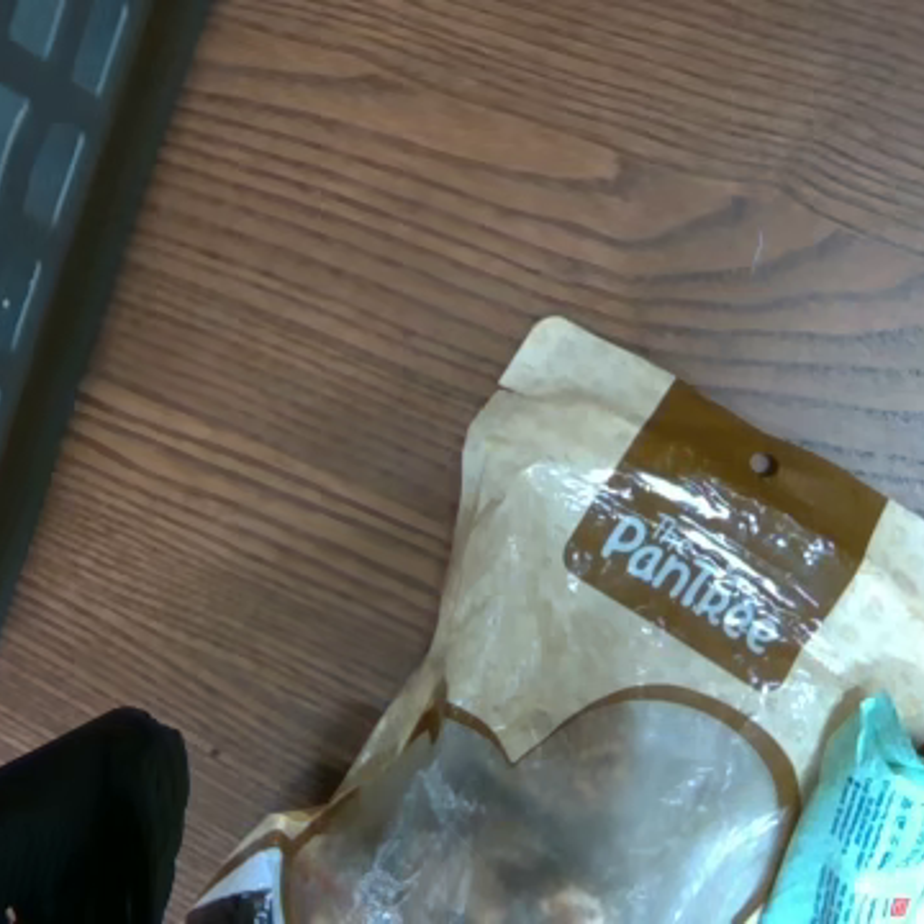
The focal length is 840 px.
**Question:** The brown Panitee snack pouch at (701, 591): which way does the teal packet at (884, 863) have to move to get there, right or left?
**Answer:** Left.

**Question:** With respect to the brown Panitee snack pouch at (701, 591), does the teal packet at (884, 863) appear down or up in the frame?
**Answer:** Down.

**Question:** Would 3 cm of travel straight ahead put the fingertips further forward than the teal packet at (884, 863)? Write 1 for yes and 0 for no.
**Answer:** 0

